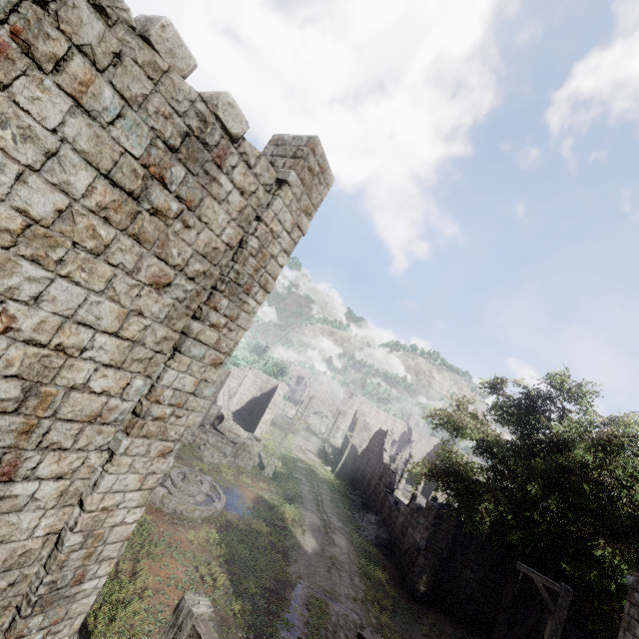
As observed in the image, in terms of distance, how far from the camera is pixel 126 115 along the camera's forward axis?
4219 mm

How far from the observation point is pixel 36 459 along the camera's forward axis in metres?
4.71

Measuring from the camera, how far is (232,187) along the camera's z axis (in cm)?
591

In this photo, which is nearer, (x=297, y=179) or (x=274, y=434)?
(x=297, y=179)

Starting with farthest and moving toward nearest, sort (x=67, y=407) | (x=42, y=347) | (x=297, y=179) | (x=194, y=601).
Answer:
(x=297, y=179)
(x=67, y=407)
(x=42, y=347)
(x=194, y=601)

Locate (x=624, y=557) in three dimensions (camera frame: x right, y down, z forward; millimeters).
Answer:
(11255, 8787, 11789)

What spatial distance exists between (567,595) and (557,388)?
845 centimetres

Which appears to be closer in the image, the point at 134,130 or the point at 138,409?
the point at 134,130

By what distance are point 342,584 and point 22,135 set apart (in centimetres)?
1856

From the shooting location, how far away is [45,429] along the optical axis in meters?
4.69

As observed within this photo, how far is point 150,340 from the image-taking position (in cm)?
562

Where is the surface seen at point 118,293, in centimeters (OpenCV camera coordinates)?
(-309, -41, 491)

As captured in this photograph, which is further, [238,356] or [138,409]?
[238,356]

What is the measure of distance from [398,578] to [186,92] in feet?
77.4

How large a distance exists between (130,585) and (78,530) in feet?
18.9

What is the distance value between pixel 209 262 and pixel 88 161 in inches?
92.8

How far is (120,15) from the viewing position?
3.87 metres

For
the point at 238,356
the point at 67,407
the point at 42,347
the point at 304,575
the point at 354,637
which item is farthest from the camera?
the point at 238,356

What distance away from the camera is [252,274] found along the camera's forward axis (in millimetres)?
6707

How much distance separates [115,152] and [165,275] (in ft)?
6.19

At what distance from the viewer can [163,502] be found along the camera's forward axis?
45.0ft

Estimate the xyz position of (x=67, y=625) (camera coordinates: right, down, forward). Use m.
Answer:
(-4.49, 5.45, 5.69)

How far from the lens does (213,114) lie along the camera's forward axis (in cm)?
515
